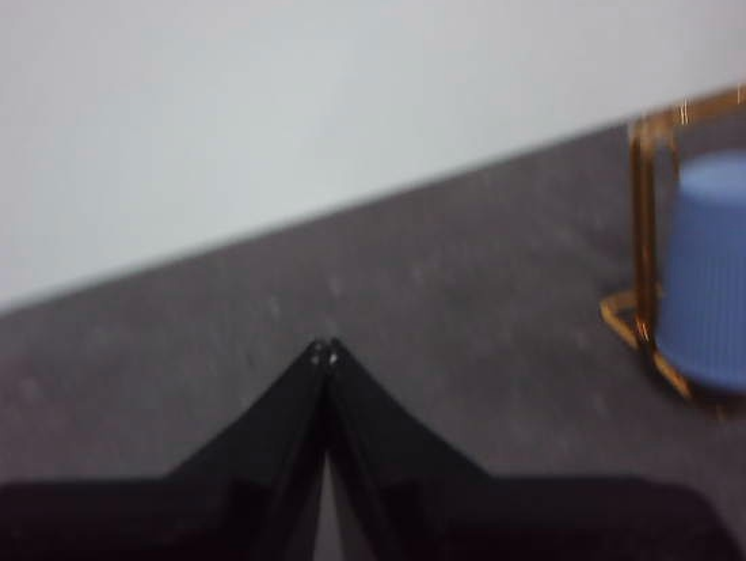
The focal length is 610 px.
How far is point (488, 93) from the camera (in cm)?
76.6
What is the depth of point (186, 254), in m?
0.78
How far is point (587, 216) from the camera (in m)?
0.61
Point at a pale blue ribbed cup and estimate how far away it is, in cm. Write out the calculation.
Position in the image: (701, 336)
Opposite edges: (702, 156), (702, 383)
Size in pixels = 383 - 156 = 227 px
Actual size ≈ 12.5 cm
Distance from the camera = focal length × actual size / size in pixels = 610 × 12.5 / 227 = 33.6 cm
